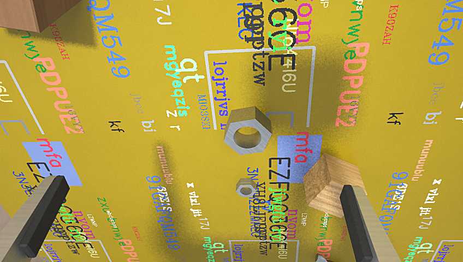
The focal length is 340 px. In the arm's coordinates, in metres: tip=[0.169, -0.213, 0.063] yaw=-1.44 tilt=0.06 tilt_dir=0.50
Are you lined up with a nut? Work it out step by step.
Nut: at (249, 140)
Where the gripper would land: (223, 56)
Gap right in the image ≈ 0.017 m
Gap up in the image ≈ -0.054 m
Image right, in the arm's axes = (cos(yaw), sin(yaw)) = (cos(-1.44), sin(-1.44)) = (0.130, -0.991)
Image up, in the arm's axes = (-sin(yaw), cos(yaw)) = (0.991, 0.130)
Move = gap right × image right + gap up × image up = 0.017 × (0.130, -0.991) + (-0.054) × (0.991, 0.130) = (-0.051, -0.024) m
New position = tip + move = (0.169, -0.213) + (-0.051, -0.024) = (0.118, -0.237) m
Length of the move = √((-0.051)² + (-0.024)²) = 0.056 m
Lined up (within 0.02 m)? 0.056 ≥ 0.02, so no
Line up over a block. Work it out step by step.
Block: at (330, 183)
Where the gripper would land: (223, 56)
Gap right in the image ≈ 0.067 m
Gap up in the image ≈ -0.068 m
Image right, in the arm's axes = (cos(yaw), sin(yaw)) = (cos(-1.44), sin(-1.44)) = (0.130, -0.991)
Image up, in the arm's axes = (-sin(yaw), cos(yaw)) = (0.991, 0.130)
Move = gap right × image right + gap up × image up = 0.067 × (0.130, -0.991) + (-0.068) × (0.991, 0.130) = (-0.059, -0.075) m
New position = tip + move = (0.169, -0.213) + (-0.059, -0.075) = (0.110, -0.288) m
Length of the move = √((-0.059)² + (-0.075)²) = 0.095 m
Lined up before the move (within 0.02 m)? 0.095 ≥ 0.02, so no
